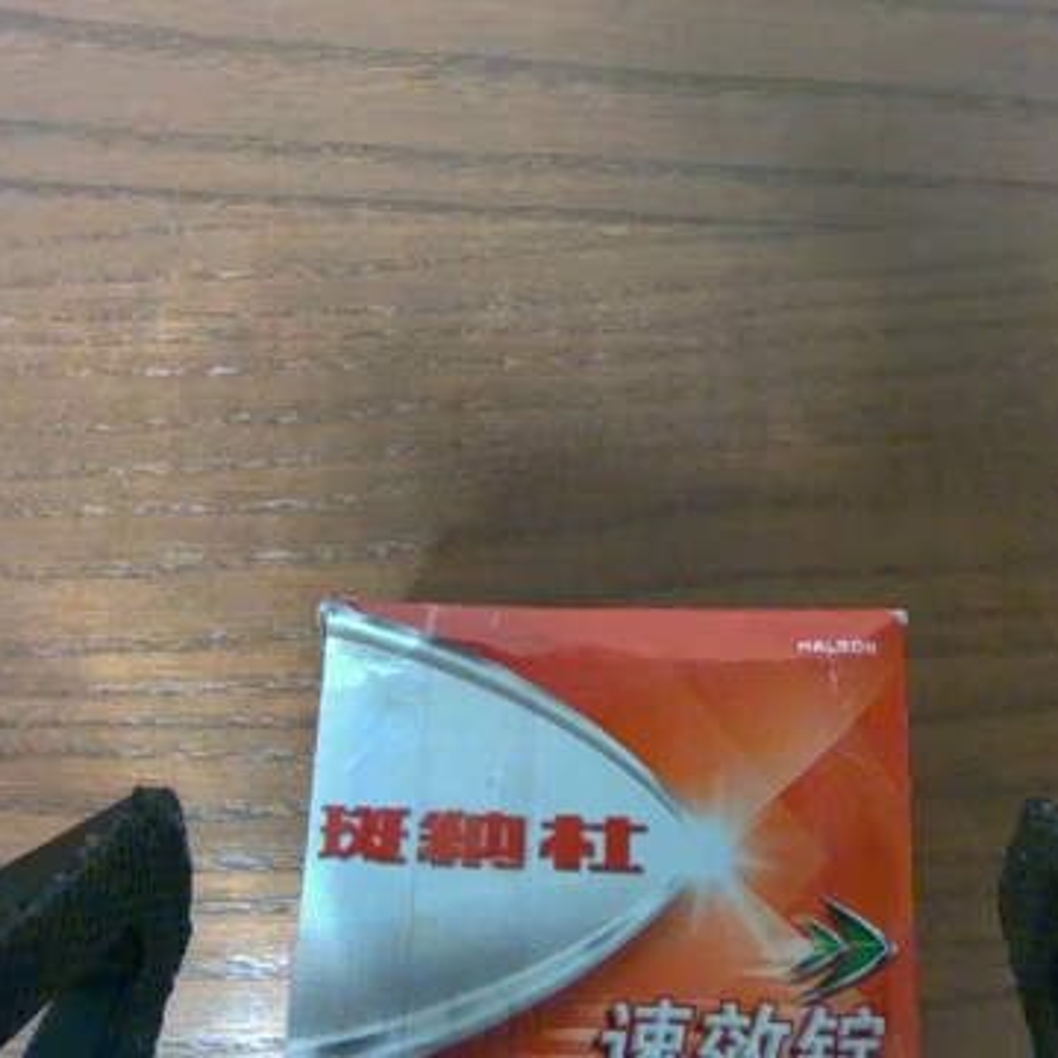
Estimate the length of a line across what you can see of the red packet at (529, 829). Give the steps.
Actual size ≈ 6.7 cm
Opposite edges: (309, 828), (908, 833)
Size in pixels = √((908 − 309)² + (833 − 828)²) = 599 px
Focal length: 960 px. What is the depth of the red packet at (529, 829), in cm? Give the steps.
Depth = focal length × actual size ÷ size in pixels = 960 × 6.7 ÷ 599 = 10.7 cm
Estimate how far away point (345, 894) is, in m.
0.10
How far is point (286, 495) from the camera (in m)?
0.15
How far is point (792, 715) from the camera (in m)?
0.11
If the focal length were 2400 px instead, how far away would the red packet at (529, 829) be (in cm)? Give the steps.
Depth = focal length × actual size ÷ size in pixels = 2400 × 6.7 ÷ 599 = 26.8 cm
